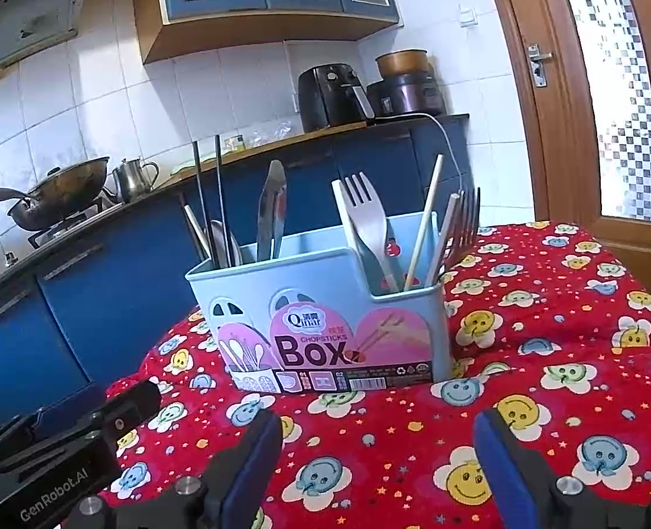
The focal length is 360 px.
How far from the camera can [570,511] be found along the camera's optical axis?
5.0 centimetres

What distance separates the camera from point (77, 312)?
64.4cm

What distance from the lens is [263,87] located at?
4.626 feet

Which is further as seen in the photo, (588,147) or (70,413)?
(588,147)

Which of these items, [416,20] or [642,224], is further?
[416,20]

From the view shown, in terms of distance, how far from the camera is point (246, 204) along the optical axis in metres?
0.886

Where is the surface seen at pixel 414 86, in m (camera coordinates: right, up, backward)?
(0.338, 0.756, -1.353)

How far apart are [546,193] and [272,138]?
1103 millimetres

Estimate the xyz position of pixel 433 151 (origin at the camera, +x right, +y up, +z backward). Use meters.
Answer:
(0.411, 0.459, -1.343)

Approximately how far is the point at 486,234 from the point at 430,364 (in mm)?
308

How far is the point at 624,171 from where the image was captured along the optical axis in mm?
1002

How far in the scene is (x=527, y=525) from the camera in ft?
0.179

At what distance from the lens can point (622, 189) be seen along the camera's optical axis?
1.033 m

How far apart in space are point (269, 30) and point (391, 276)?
1.406 m

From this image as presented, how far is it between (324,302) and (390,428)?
3.58 inches

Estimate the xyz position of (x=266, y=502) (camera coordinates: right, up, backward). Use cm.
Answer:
(-3.8, -13.3, -17.3)

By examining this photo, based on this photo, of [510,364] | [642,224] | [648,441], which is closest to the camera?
[648,441]

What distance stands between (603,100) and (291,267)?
1.419 meters

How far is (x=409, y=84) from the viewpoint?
1351 mm

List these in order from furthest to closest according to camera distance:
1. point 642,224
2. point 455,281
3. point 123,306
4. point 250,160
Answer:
point 642,224
point 250,160
point 123,306
point 455,281

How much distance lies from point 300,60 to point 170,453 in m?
1.674

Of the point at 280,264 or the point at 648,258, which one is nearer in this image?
the point at 280,264

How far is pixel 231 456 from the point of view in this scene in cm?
8.4
